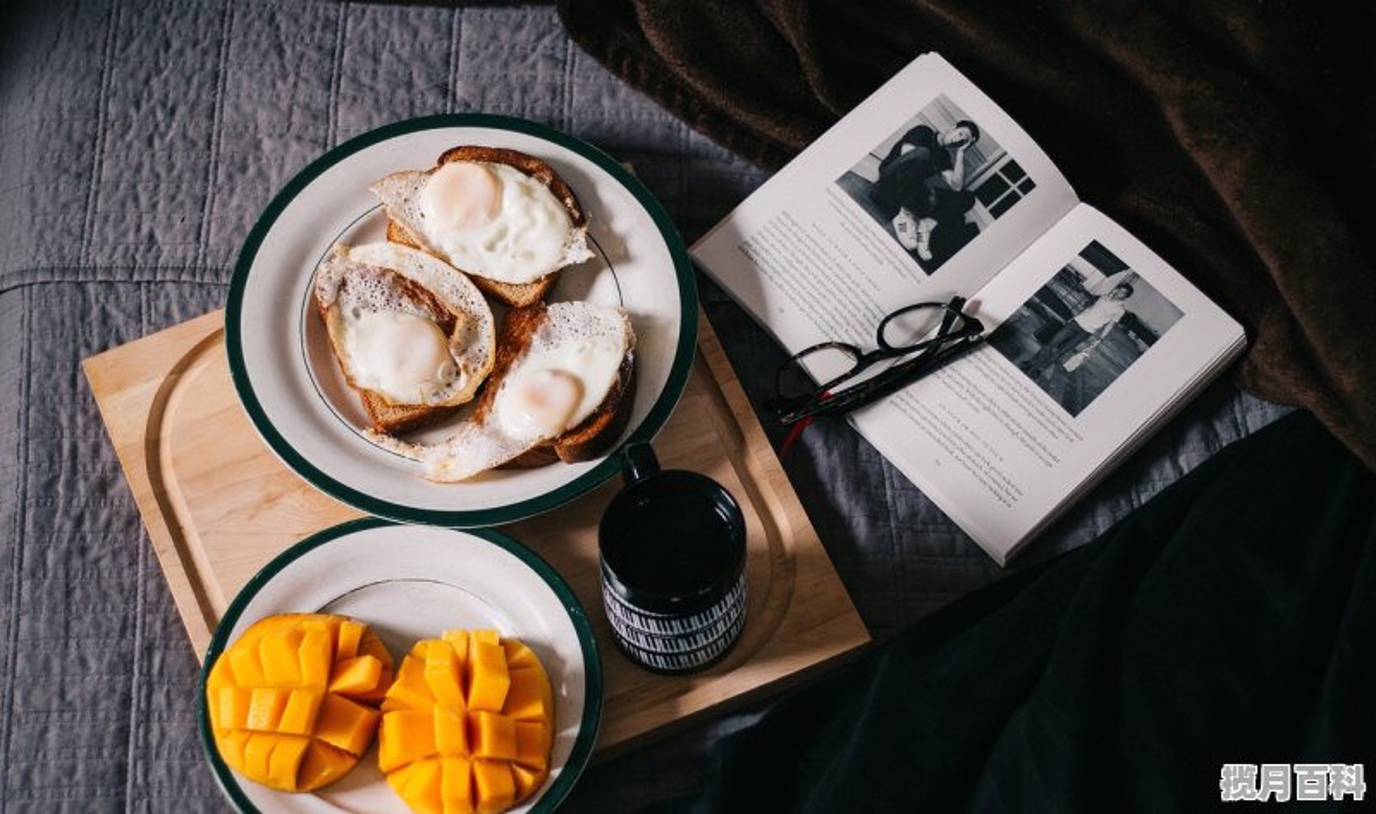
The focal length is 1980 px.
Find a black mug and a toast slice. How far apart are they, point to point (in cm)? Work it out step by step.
Black mug: at (671, 567), depth ≈ 100.8 cm
Toast slice: at (542, 393), depth ≈ 107.9 cm
Difference across the image ≈ 11.3 cm
Depth difference = 107.9 - 100.8 = 7.1 cm
Distance = √(difference across the image² + depth difference²) = √(11.3² + 7.1²) = 13.3 cm
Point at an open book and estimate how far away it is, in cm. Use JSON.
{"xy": [1017, 281], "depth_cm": 118.2}
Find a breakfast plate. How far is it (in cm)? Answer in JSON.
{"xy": [353, 214], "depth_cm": 114.3}
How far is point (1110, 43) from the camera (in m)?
1.168
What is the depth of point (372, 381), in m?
1.097
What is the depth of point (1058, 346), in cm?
116.9
